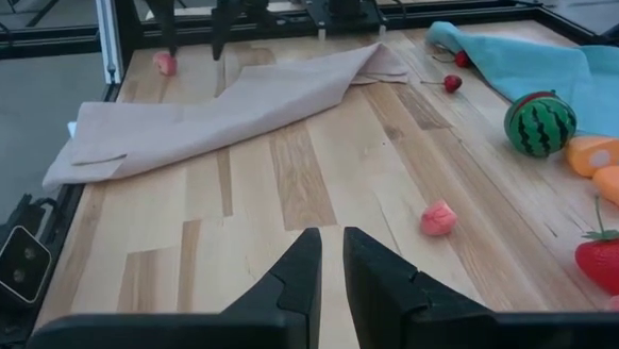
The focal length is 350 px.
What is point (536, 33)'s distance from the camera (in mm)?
609

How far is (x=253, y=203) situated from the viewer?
1.021ft

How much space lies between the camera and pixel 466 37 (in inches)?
19.30

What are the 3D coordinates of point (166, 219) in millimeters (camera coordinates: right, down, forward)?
(-125, 39, 295)

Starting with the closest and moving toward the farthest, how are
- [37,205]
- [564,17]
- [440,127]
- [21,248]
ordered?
[21,248] < [37,205] < [440,127] < [564,17]

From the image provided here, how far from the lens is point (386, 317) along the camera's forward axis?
0.226 ft

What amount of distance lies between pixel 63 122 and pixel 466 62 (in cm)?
201.6

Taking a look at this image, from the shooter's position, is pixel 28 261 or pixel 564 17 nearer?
pixel 28 261

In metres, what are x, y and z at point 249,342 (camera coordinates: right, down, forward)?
(-0.006, 0.017, 0.035)

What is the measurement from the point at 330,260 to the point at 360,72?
0.292 meters

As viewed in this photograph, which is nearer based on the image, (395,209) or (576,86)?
(395,209)

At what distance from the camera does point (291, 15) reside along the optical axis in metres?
0.599

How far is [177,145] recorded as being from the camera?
34.5 centimetres

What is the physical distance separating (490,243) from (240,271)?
0.204 m

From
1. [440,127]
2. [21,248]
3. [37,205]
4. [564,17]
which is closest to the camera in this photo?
[21,248]

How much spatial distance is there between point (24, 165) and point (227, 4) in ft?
5.413

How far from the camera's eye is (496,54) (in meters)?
0.470

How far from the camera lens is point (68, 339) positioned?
3.5 cm

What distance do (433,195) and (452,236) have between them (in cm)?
4.8

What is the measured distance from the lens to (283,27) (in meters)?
0.568

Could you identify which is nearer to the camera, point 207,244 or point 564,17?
point 207,244

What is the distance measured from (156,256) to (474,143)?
337 mm

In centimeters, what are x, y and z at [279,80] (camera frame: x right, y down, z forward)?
(-3.9, -12.1, 44.7)
